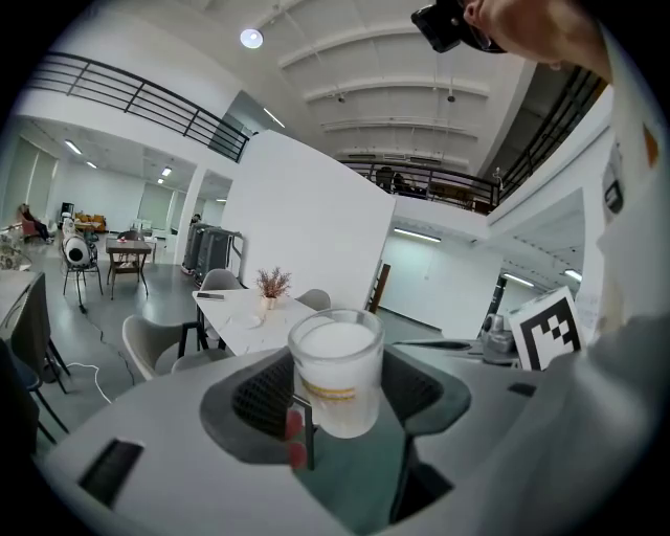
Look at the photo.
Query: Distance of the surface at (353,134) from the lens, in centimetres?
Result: 506.8 cm.
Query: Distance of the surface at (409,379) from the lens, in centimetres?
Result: 6.4 cm.
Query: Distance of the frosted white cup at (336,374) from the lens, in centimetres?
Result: 6.9 cm.
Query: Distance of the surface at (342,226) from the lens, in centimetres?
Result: 200.0 cm.
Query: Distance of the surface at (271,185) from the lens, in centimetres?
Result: 260.7 cm.
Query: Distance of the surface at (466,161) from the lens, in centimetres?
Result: 411.9 cm.
